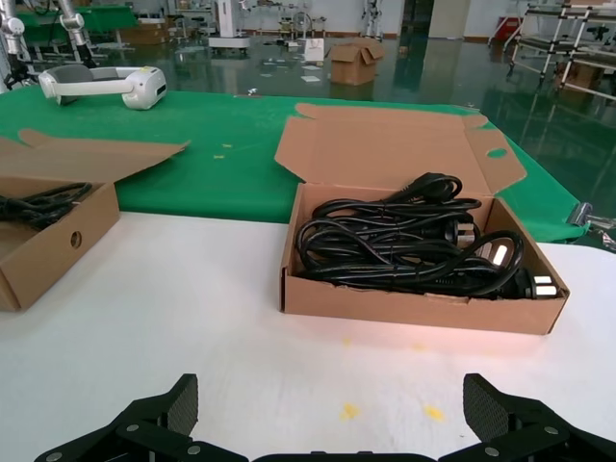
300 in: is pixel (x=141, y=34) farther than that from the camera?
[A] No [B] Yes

A

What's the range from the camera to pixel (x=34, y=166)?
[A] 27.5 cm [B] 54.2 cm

B

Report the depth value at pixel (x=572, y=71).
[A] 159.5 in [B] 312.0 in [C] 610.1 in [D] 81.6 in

A

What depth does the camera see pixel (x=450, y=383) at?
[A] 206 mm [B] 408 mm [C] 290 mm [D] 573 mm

C

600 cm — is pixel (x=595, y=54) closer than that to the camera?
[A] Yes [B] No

A

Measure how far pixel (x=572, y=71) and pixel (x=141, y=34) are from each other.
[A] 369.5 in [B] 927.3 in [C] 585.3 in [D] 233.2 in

D

